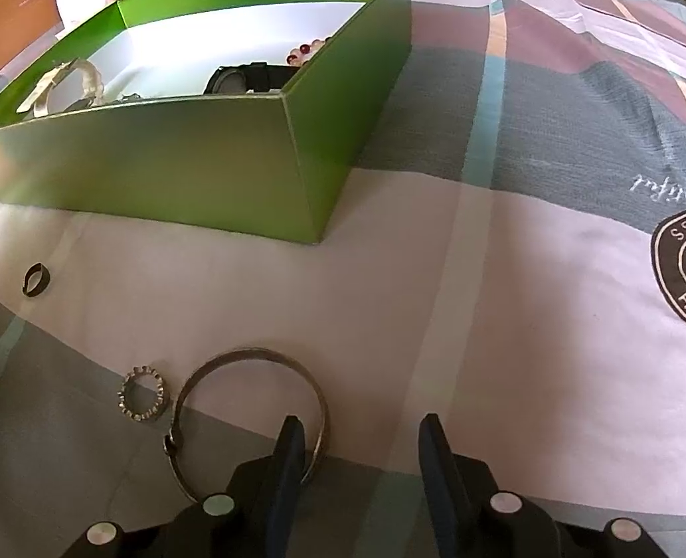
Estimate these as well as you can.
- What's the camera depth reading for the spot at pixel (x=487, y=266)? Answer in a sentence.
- The spot at pixel (x=487, y=266) sits about 0.158 m away.
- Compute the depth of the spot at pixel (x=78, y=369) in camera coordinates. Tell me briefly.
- Roughly 0.150 m from the viewpoint.
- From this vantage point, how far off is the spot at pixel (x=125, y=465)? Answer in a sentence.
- The camera is 0.125 m from the spot at pixel (x=125, y=465).
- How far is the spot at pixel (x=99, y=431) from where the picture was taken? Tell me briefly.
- 0.133 m from the camera.
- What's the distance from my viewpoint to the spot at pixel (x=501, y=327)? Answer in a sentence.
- The camera is 0.142 m from the spot at pixel (x=501, y=327).
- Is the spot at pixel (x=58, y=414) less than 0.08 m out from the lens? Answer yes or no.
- no
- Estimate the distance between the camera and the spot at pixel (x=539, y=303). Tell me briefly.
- Roughly 0.146 m.
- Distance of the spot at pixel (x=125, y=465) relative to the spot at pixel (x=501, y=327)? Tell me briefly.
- Somewhere around 0.150 m.
